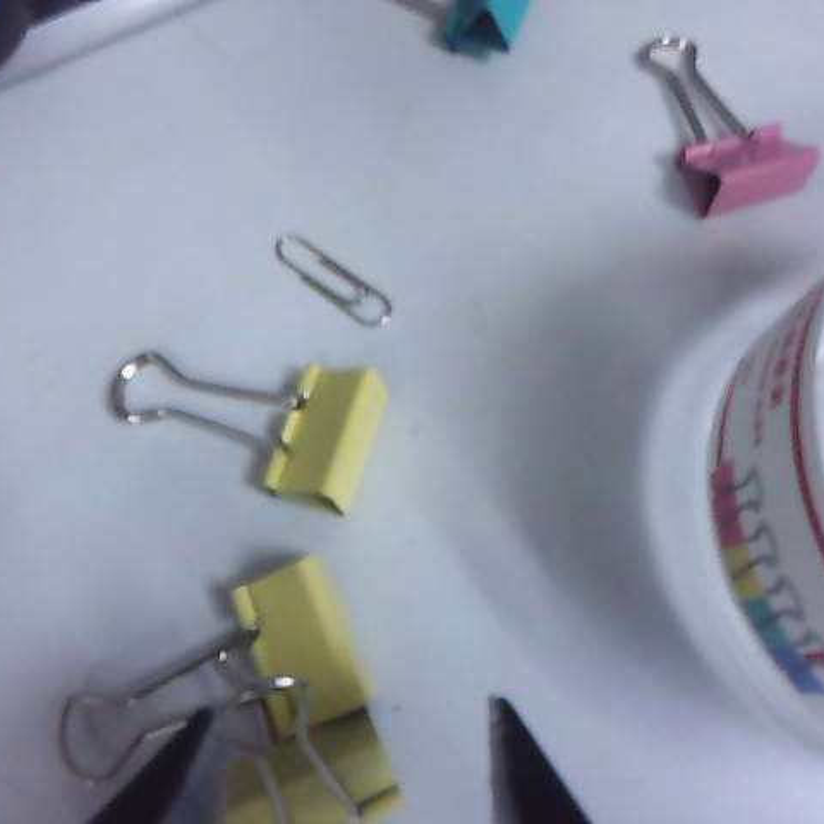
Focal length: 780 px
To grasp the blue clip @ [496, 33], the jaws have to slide right.
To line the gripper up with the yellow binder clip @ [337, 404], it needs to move 0.9 cm left.
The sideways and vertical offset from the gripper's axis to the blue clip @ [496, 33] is 2.2 cm right and 6.9 cm up.
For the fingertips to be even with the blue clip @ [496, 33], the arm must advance 13.4 cm.
